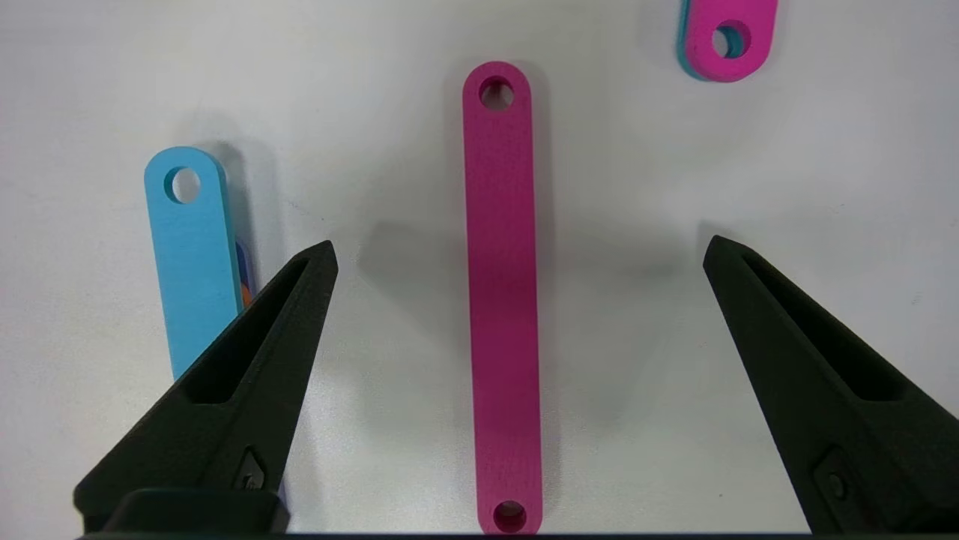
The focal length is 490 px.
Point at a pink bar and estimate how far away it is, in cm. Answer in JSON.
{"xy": [501, 300], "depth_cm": 12.7}
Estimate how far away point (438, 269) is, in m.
0.135
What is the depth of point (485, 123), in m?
0.125
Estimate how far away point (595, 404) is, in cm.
13.5
